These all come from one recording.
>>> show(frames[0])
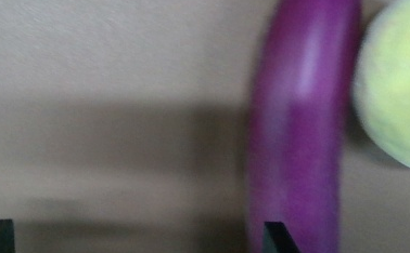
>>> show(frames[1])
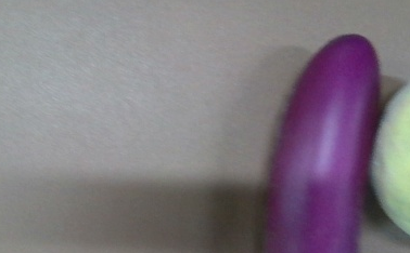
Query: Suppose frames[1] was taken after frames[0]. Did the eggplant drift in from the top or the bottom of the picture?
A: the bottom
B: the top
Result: B
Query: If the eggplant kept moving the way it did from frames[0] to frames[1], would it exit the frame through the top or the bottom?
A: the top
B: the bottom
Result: B
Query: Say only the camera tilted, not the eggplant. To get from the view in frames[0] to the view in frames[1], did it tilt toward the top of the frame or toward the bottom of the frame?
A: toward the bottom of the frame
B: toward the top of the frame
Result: B
